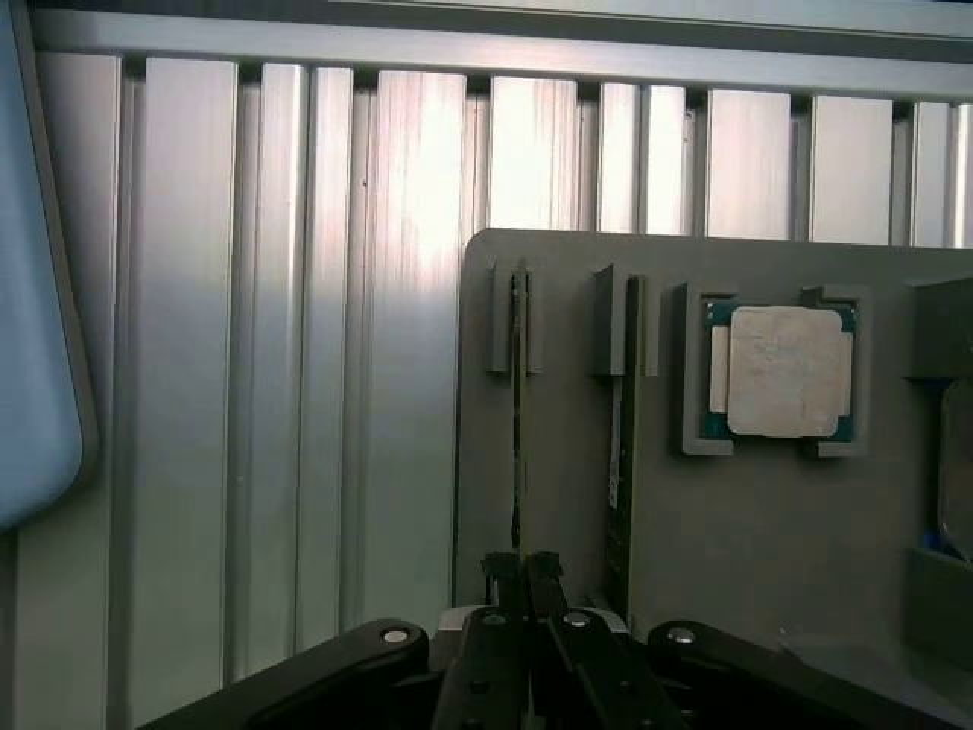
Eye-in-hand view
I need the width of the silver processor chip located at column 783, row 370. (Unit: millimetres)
39
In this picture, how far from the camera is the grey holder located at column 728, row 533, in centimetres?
21.1
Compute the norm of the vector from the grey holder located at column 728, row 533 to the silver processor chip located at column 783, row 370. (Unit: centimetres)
6.0
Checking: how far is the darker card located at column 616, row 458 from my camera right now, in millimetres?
201
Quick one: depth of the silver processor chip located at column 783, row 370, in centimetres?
19.9
